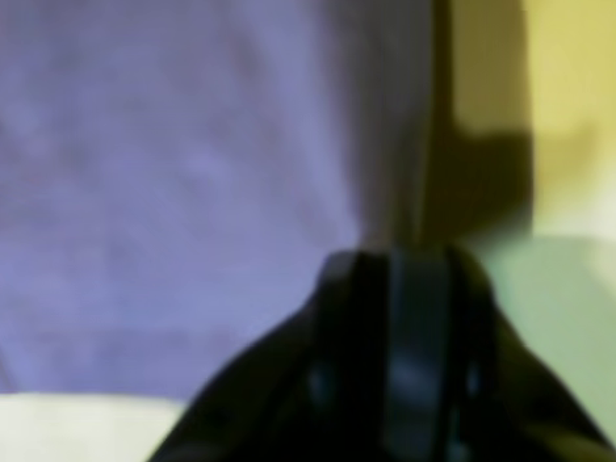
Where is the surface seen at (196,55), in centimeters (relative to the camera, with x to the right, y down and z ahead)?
(-3.0, -4.8, 21.1)

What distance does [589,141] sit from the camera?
180 mm

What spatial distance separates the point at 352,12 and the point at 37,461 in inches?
7.03

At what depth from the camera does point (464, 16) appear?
0.186 metres

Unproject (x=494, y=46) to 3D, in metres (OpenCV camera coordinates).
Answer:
(0.048, -0.047, 0.185)

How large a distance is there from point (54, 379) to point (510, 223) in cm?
15.6

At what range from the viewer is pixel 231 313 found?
0.214m

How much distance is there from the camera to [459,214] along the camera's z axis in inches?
7.58

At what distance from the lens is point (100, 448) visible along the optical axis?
23.8 centimetres

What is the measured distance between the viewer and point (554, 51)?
0.593 ft

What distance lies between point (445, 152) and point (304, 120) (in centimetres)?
4.0

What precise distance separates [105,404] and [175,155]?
3.33 inches

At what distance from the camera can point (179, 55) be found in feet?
0.698

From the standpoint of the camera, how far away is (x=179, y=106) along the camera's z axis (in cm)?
21.5

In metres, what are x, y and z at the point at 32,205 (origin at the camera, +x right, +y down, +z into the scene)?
(-0.085, -0.007, 0.236)

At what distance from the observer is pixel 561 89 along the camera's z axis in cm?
18.1

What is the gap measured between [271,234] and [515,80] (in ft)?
0.258

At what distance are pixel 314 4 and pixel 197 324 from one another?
97mm
